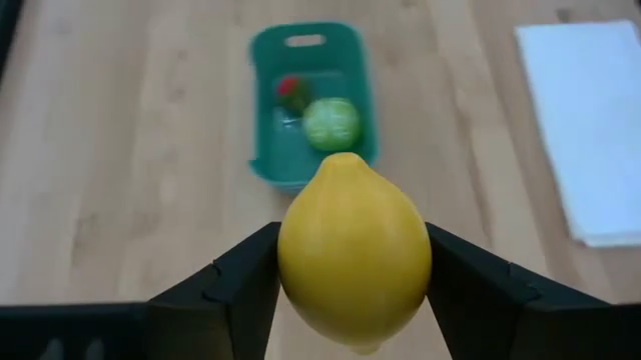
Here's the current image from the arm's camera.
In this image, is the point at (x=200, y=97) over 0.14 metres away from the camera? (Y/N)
Y
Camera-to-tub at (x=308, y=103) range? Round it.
It's about 0.32 metres away.
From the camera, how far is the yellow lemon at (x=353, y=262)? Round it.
Roughly 0.08 metres from the viewpoint.
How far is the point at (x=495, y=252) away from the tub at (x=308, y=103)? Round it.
approx 0.22 metres
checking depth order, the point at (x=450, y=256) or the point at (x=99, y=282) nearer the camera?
That would be the point at (x=450, y=256).
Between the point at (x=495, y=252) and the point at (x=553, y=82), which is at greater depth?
The point at (x=553, y=82) is deeper.
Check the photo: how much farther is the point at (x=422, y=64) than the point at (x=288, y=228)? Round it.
Looks like 0.26 metres.
